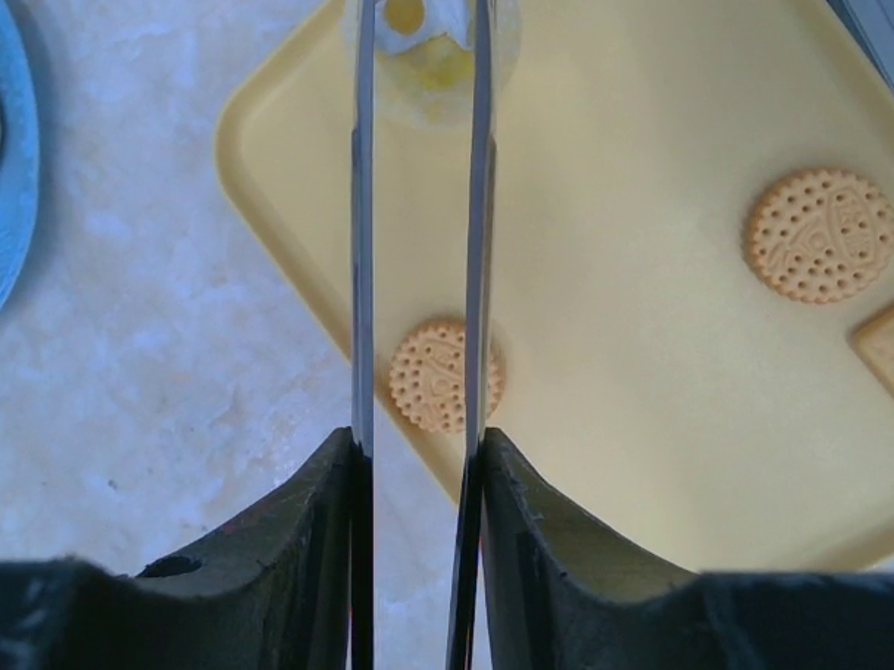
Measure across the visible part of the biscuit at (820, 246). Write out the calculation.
Actual span ≈ 4.8 cm
Opposite edges: (820, 169), (820, 303)
Apparent span = 303 − 169 = 134 px
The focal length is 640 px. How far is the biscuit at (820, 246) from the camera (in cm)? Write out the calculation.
Depth = focal length × actual span / apparent span = 640 × 4.8 / 134 = 22.9 cm
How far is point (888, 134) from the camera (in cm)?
22.2
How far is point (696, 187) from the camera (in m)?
0.244
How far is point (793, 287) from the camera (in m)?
0.233
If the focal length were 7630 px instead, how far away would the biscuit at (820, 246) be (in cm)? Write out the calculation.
Depth = focal length × actual span / apparent span = 7630 × 4.8 / 134 = 273.3 cm
